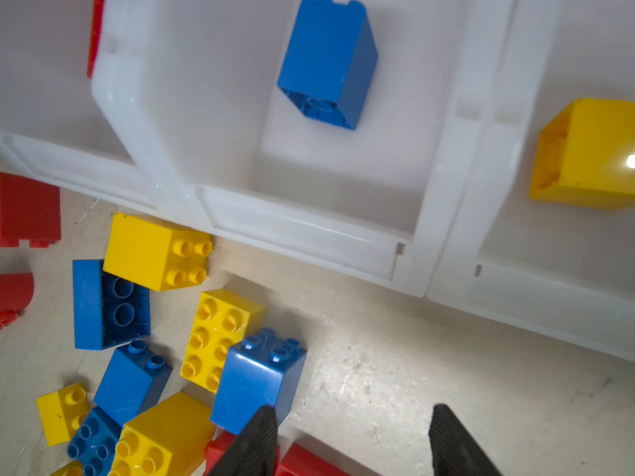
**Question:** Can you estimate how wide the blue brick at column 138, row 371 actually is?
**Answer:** 3.5 cm

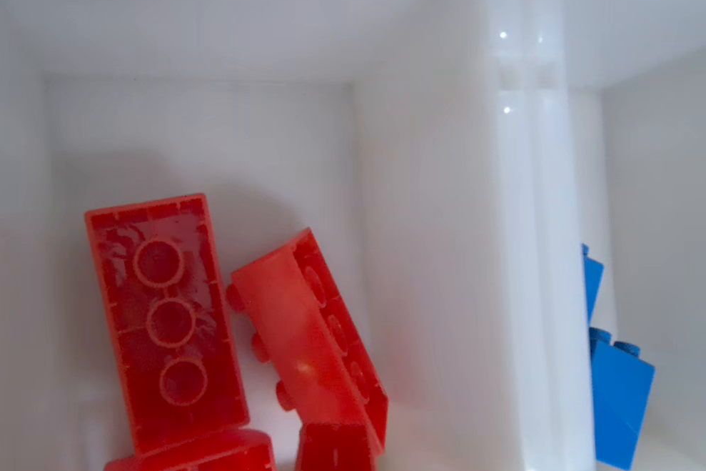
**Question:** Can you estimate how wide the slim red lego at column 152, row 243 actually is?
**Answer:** 3.1 cm

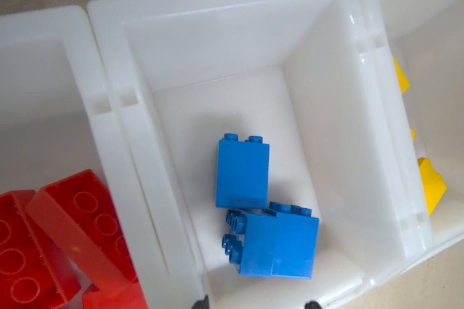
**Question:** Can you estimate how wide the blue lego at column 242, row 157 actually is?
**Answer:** 3.1 cm

